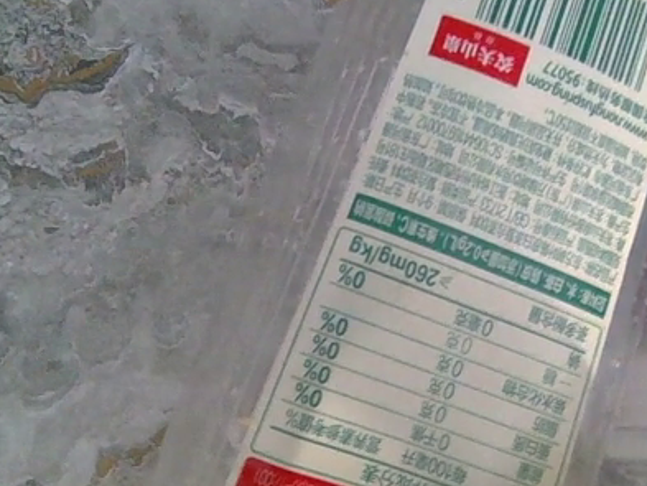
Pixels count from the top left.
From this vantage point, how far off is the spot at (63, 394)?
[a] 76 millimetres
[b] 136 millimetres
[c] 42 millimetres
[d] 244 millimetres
b
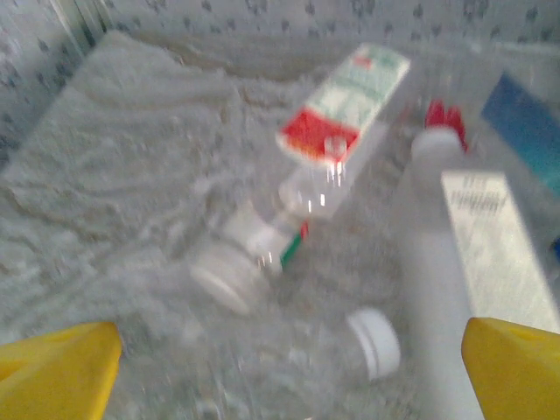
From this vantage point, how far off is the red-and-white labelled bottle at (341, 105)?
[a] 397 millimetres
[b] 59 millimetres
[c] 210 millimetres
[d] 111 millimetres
c
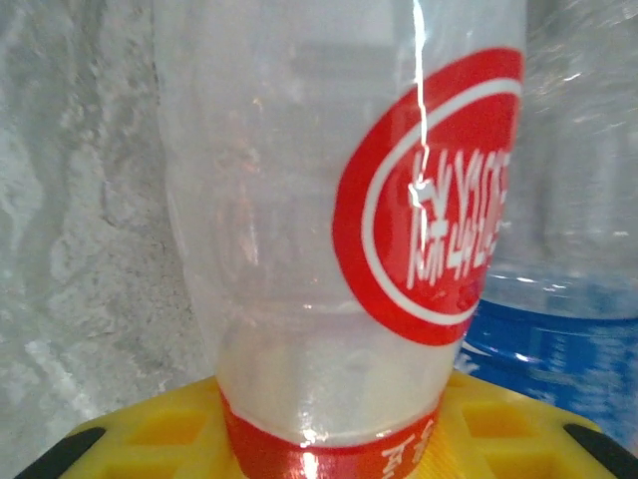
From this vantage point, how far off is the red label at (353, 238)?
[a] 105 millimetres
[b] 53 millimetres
b
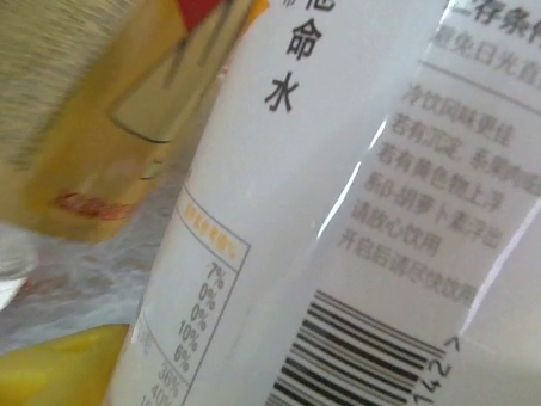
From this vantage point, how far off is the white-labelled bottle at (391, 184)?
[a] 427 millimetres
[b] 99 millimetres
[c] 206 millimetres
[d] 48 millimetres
d
